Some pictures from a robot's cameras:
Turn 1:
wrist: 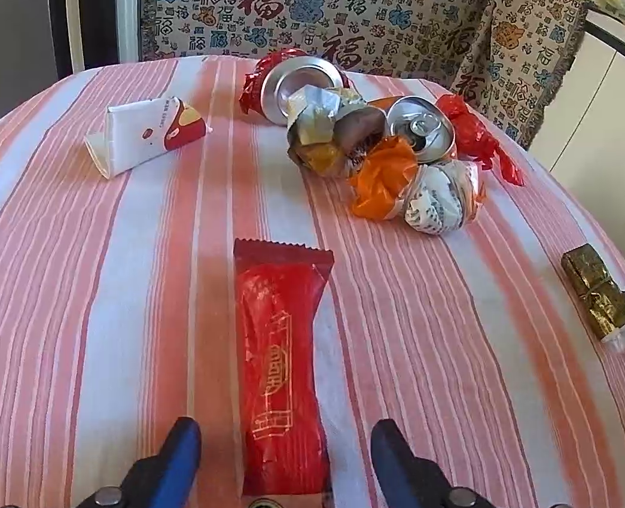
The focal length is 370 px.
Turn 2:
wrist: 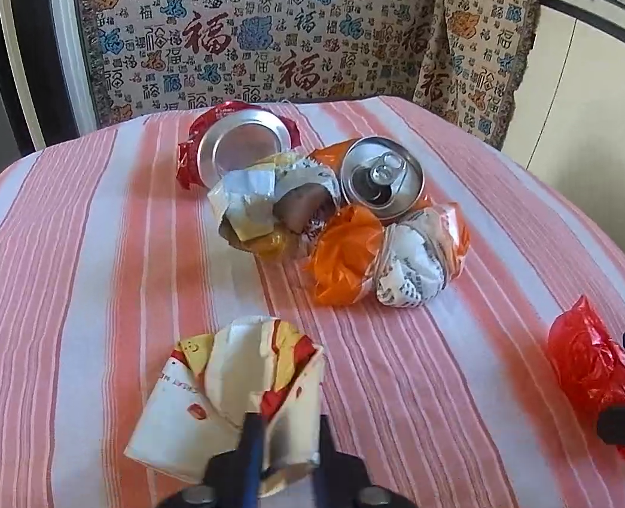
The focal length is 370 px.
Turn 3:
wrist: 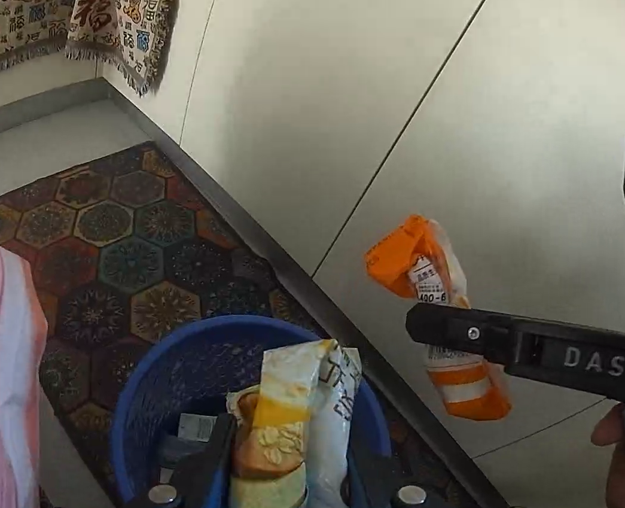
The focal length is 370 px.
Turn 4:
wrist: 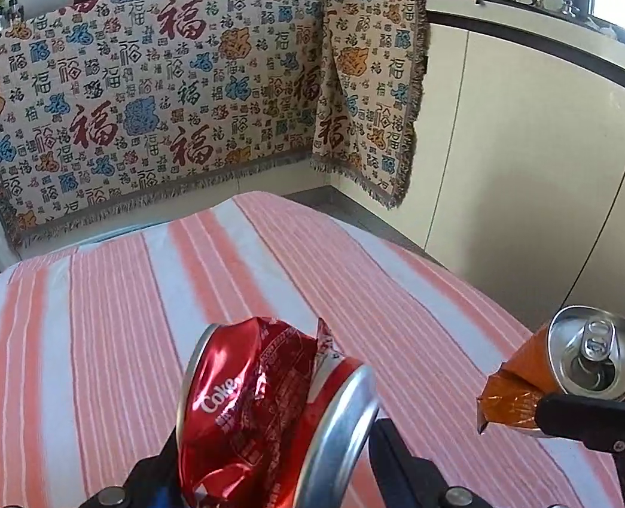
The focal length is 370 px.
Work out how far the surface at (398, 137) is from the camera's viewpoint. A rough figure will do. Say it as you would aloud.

ninety-one centimetres

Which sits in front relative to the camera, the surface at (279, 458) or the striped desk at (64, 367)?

the surface at (279, 458)

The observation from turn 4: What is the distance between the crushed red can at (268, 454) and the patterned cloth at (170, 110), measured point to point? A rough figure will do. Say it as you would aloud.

ninety-two centimetres

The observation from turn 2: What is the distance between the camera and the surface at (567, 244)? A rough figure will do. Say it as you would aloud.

twenty-four centimetres

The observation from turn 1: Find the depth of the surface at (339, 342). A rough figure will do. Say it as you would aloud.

sixteen centimetres

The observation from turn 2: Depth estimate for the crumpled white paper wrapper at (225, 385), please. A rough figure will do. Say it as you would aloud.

thirteen centimetres

